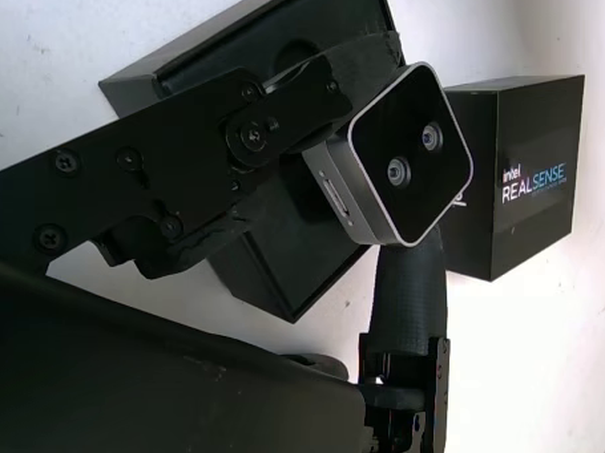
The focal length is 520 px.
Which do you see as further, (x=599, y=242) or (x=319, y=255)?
(x=599, y=242)

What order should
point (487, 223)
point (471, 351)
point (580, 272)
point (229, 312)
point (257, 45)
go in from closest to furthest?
point (257, 45) < point (229, 312) < point (487, 223) < point (471, 351) < point (580, 272)

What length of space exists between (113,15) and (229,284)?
9.4cm

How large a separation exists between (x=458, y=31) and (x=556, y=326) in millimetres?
275

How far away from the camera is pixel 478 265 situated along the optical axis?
25.6 centimetres

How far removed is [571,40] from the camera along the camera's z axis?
0.341 metres

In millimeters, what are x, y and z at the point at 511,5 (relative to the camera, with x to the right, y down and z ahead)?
(115, -121, 288)

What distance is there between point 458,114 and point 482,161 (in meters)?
0.024

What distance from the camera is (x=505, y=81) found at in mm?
263

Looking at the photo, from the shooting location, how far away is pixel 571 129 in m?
0.276

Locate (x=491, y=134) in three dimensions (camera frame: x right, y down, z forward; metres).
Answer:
(0.084, -0.041, 0.231)

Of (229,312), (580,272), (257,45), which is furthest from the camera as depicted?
(580,272)

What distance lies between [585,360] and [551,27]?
0.325 metres

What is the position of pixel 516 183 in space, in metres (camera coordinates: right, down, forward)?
(0.103, -0.020, 0.249)

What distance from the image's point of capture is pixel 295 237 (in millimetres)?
163

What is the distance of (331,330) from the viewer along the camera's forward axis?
24.0 centimetres

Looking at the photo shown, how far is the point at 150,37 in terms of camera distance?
0.164 meters

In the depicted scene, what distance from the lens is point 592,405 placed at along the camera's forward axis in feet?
1.730

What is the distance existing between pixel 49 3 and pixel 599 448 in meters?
0.677

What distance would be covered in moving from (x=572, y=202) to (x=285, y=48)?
22.1cm

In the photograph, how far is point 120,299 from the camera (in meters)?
0.171

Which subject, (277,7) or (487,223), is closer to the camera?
(277,7)
